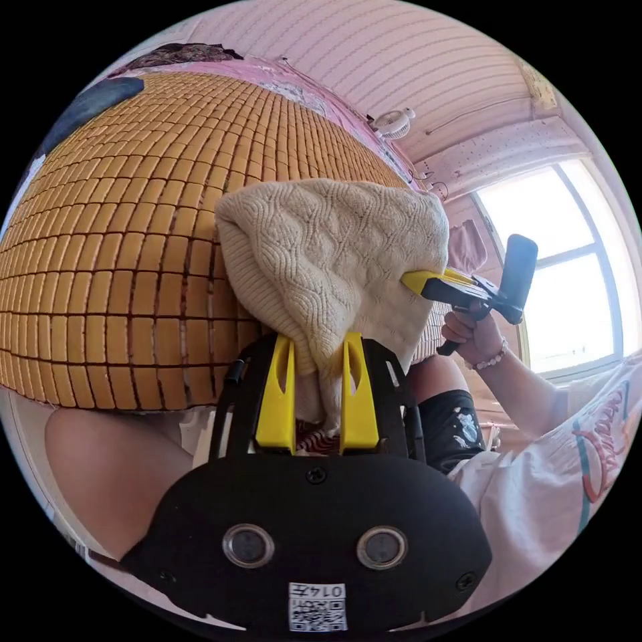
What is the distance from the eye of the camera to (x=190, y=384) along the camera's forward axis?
123mm

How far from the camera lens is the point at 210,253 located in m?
0.145

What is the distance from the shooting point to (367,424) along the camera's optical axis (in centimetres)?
6.5

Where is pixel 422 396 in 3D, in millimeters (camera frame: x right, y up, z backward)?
(227, -155, -379)

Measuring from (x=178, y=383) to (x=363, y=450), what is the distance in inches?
5.44

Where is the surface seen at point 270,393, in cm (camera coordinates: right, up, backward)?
(-2.2, -2.8, -7.6)

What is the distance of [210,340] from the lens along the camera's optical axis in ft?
0.452

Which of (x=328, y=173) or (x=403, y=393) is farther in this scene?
(x=328, y=173)

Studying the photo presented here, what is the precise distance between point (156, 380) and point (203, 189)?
0.623 ft

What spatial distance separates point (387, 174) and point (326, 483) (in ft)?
2.745

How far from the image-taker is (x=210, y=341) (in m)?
0.137

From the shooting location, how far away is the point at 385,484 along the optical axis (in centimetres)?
4.2

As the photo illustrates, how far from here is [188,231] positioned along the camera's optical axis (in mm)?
133

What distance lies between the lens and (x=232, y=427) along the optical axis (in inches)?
2.45

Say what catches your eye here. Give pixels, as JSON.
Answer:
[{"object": "white cable-knit cardigan", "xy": [334, 261]}, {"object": "small white fan", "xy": [394, 123]}, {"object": "window", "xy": [568, 261]}]

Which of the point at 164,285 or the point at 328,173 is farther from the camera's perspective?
the point at 328,173

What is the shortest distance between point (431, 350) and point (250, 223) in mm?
475

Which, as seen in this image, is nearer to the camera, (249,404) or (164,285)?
(249,404)
